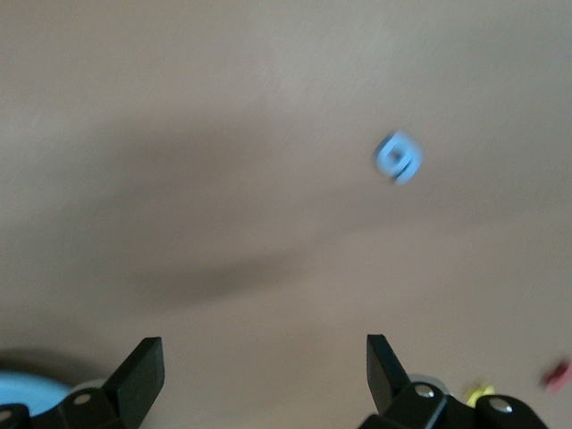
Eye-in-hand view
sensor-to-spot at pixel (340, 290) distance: 11.3 inches.
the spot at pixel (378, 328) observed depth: 11.9 inches.
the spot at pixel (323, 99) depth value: 9.4 inches.
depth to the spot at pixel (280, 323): 11.4 inches.
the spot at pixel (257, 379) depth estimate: 12.0 inches.
